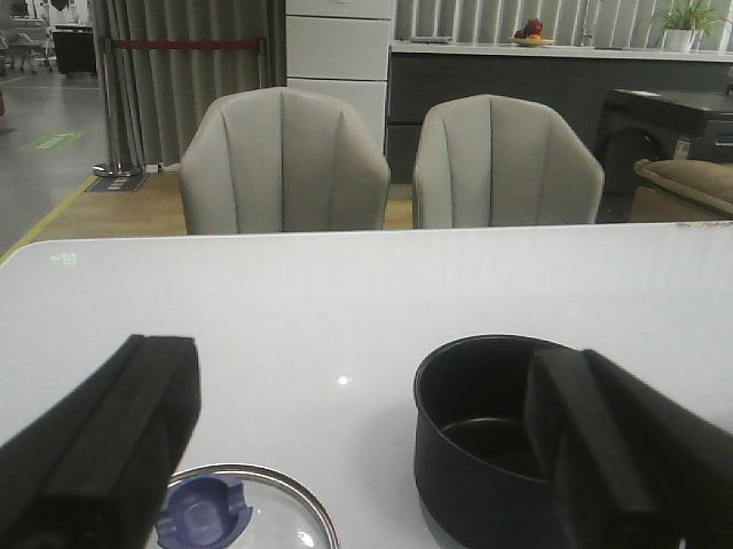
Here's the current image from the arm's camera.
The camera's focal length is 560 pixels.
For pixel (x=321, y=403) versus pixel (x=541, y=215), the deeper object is pixel (x=541, y=215).
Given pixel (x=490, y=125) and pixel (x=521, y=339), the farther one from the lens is pixel (x=490, y=125).
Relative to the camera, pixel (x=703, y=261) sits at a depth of 90.4 cm.
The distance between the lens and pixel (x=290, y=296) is 73.5 cm.
